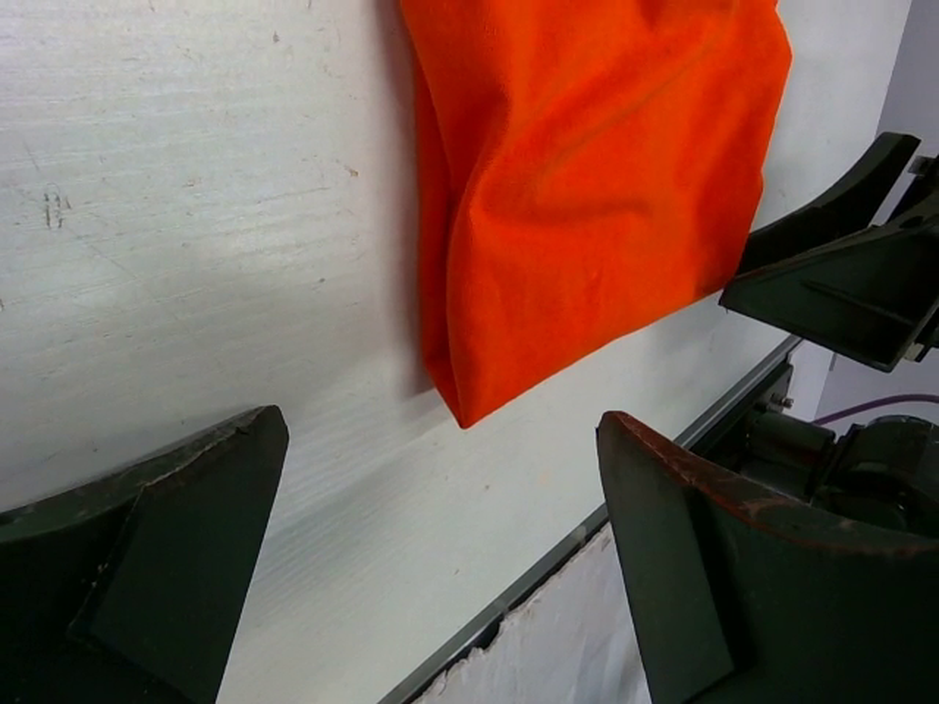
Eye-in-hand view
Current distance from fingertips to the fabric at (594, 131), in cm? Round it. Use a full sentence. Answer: The distance from the fingertips to the fabric at (594, 131) is 10 cm.
